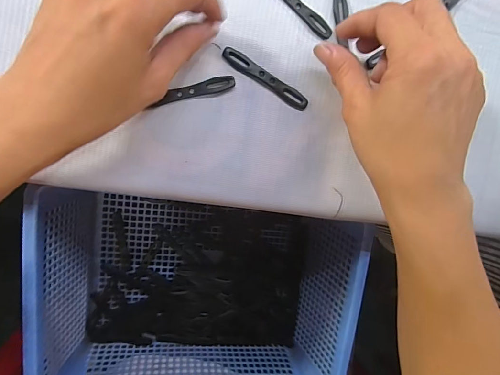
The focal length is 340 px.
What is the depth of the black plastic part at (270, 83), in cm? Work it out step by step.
Opposite edges: (222, 50), (306, 107)
Real span ≈ 7.2 cm
Span in the image = √((306 - 222)² + (107 - 50)²) = 102 px
Depth = focal length × real span / span in the image = 340 × 7.2 / 102 = 24.0 cm
